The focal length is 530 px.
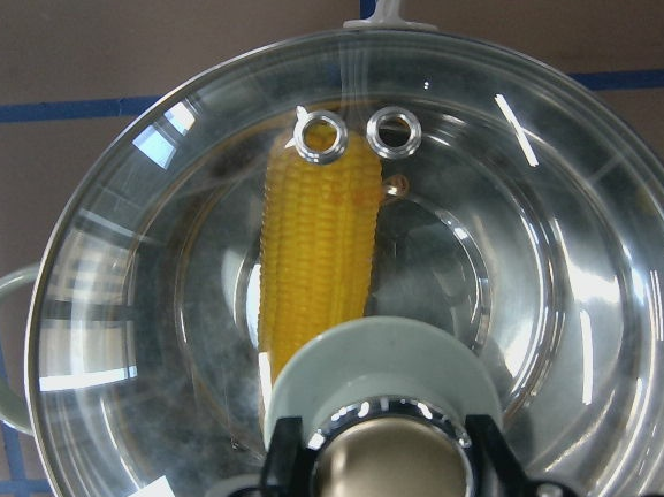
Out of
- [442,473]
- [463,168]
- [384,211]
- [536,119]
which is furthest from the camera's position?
[384,211]

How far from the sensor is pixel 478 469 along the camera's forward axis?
135 millimetres

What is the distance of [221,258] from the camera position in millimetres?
257

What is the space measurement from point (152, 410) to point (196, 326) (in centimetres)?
4.4

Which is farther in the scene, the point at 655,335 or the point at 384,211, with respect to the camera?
the point at 384,211

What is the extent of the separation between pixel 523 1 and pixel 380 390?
0.243 metres

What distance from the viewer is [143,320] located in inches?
8.58

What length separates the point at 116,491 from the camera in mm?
205

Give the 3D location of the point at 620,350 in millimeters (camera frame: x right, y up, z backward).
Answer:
(116, -41, -210)

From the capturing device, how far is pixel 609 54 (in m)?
0.290

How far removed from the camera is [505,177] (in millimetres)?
236

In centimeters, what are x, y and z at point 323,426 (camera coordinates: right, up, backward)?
(-0.2, -4.5, -13.6)

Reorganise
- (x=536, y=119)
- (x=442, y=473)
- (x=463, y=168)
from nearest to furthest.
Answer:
(x=442, y=473), (x=536, y=119), (x=463, y=168)

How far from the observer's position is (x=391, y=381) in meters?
0.144

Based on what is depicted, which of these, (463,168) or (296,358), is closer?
(296,358)

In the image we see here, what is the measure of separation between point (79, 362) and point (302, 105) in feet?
0.403

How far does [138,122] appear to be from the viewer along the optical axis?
6.68 inches

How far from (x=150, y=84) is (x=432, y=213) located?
17.2 centimetres

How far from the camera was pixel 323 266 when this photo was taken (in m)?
0.223

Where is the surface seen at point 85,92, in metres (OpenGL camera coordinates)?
(-0.138, 0.087, -0.301)

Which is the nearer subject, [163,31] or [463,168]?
[463,168]

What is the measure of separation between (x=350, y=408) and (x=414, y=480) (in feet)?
0.075

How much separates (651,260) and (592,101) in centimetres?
6.1
